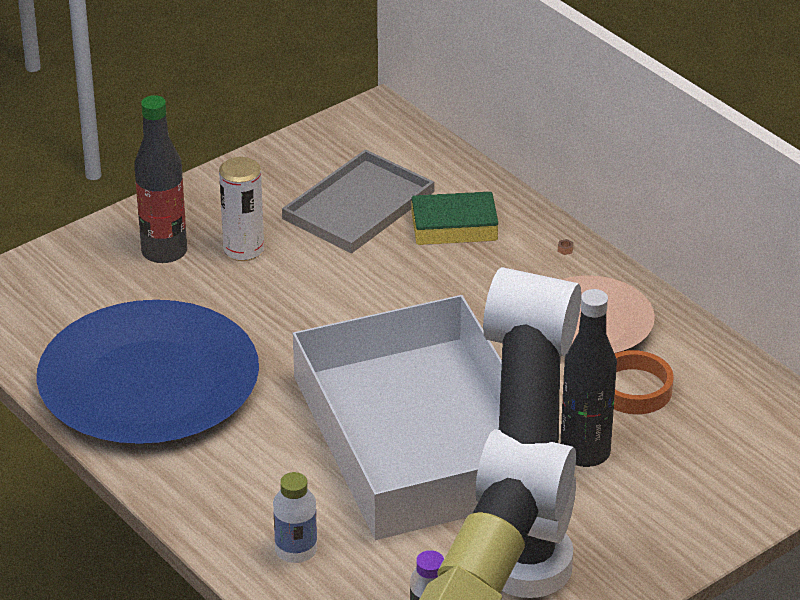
**Question:** what depth is the bin located at (404, 409) at
[m] Format: JSON
**Answer:** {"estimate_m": 3.05}

**Question:** How far does the point at (174, 493) sit from the bin located at (404, 409)? [m] Format: JSON
**Answer:** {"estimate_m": 0.30}

**Question:** Would you say the can located at (241, 208) lies more than 2 m from where the camera is? Format: JSON
**Answer:** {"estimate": true}

**Question:** Is the bottle located at (589, 385) more than 5 m from where the picture was taken? Format: JSON
**Answer:** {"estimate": false}

**Question:** Any idea how far the bottle located at (589, 385) is from the can located at (241, 208)? [m] Format: JSON
**Answer:** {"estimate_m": 0.57}

**Question:** Report the depth value at the point at (25, 360). [m] Format: JSON
**Answer:** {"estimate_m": 3.13}

**Question:** the depth at the point at (301, 367)? [m] Format: JSON
**Answer:** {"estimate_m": 3.05}

**Question:** what is distance of the point at (556, 190) to the camera
[m] Format: JSON
**Answer:** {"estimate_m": 3.37}

